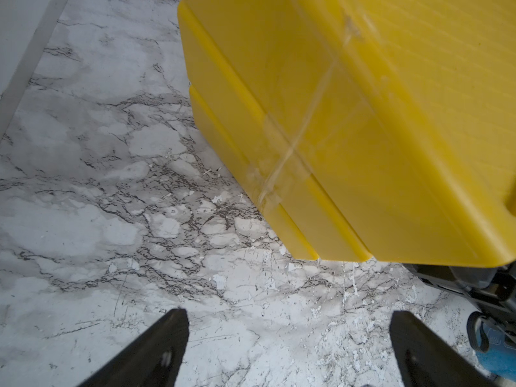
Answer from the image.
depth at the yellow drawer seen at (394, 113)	7.7 cm.
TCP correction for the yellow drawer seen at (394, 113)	3.7 cm to the right; 7.8 cm up.
